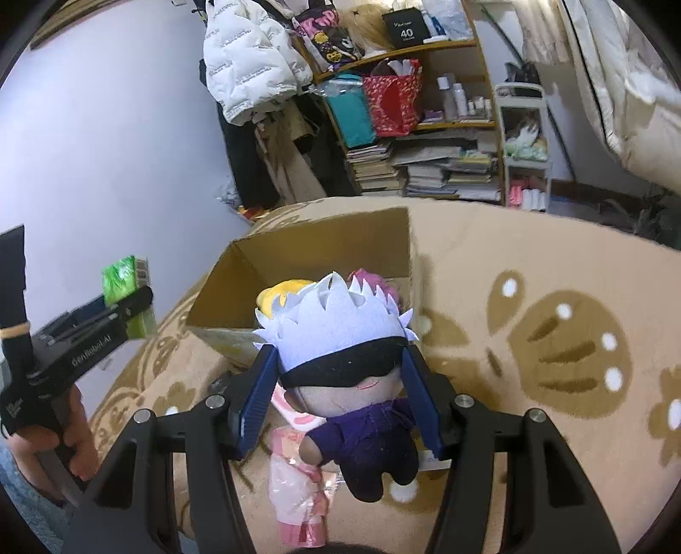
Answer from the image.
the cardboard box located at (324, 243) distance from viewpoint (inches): 13
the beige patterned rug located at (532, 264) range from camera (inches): 11
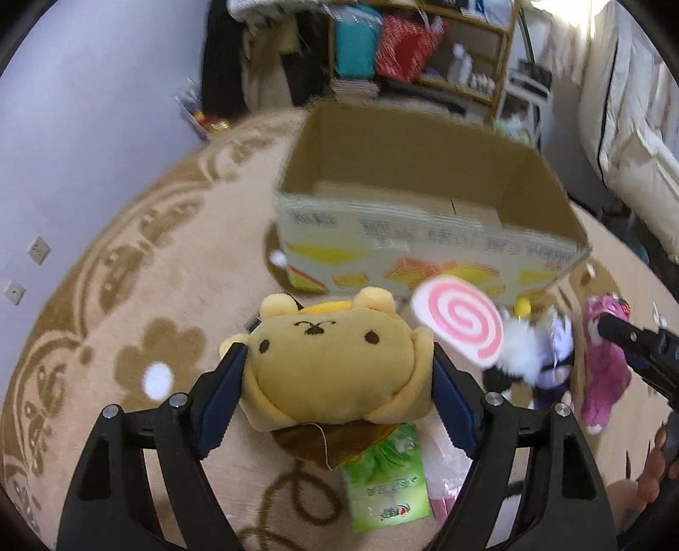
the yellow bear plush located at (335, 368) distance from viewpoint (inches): 4
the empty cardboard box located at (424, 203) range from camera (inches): 11
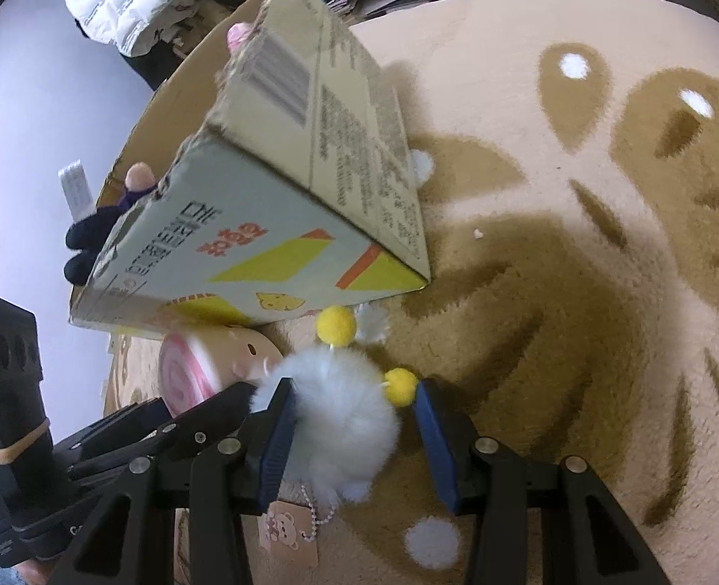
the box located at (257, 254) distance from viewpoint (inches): 4
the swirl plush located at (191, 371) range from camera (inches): 5
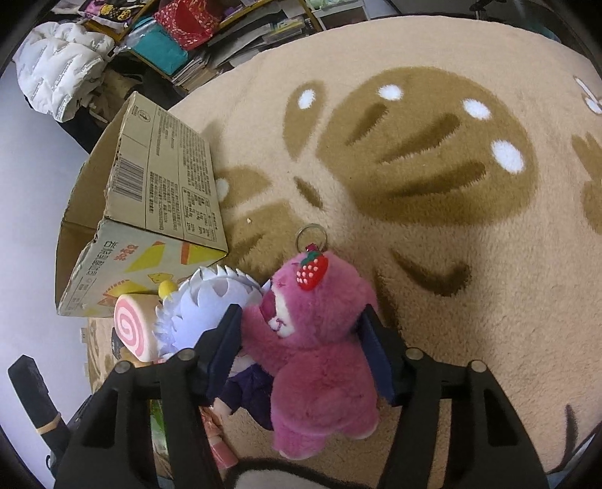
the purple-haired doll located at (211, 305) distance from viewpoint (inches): 5
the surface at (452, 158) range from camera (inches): 5
